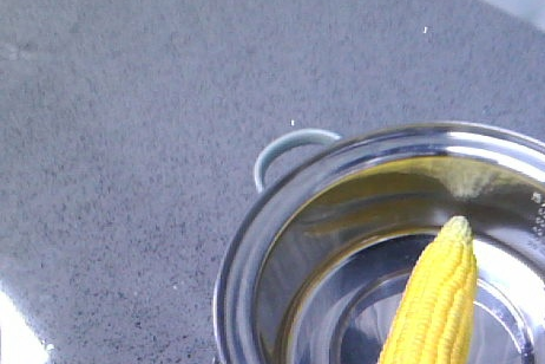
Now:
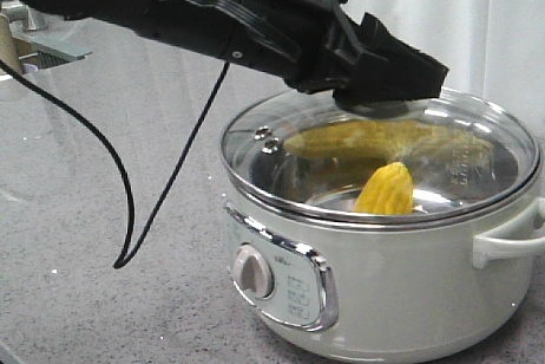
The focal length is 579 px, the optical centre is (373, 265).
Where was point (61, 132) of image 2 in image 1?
[42, 44]
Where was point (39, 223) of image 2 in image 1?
[17, 220]
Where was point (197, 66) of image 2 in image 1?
out of view
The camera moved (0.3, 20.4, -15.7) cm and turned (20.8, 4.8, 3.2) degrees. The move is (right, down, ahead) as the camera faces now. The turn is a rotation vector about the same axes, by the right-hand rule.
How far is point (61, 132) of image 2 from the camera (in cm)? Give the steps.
Same point in image 1: (42, 44)
Lens distortion: small
With the camera's turn undone = (42, 44) rotated by (-20.8, -4.8, -3.2) degrees = (-8, 278)
Parallax in y = 278 - 132 = 146 px
Pixels from centre = 278 - 265 = 13 px
Depth = (focal length * move down - pixels from centre * move ahead) / parallax = (579 * 20.4 - 13 * (-15.7)) / 146 = (11811.6 - (-204.1)) / 146 = 12015.7 / 146 = 82.3 cm
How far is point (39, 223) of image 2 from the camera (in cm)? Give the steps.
Same point in image 1: (17, 220)
Lens distortion: small
With the camera's turn undone = (17, 220) rotated by (-20.8, -4.8, -3.2) degrees = (-69, 463)
Parallax in y = 463 - 223 = 240 px
Pixels from centre = 463 - 265 = 198 px
Depth = (focal length * move down - pixels from centre * move ahead) / parallax = (579 * 20.4 - 198 * (-15.7)) / 240 = (11811.6 - (-3108.6)) / 240 = 14920.2 / 240 = 62.2 cm
